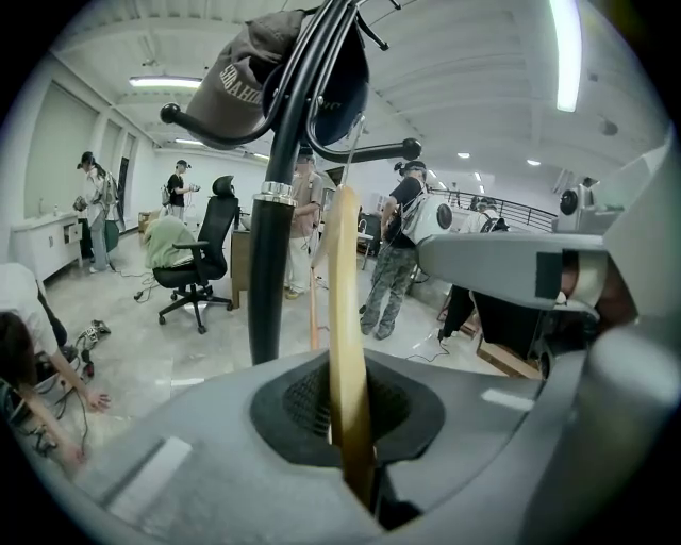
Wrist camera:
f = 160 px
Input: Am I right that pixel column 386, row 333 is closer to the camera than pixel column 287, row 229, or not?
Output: No
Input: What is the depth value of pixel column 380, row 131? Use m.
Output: 2.45
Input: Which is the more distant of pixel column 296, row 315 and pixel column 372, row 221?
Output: pixel column 372, row 221
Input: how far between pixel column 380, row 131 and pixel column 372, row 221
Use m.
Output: 1.89
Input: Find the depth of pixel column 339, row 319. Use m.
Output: 0.09
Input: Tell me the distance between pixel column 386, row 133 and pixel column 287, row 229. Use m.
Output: 3.57
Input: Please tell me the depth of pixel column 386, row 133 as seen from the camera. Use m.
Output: 2.46
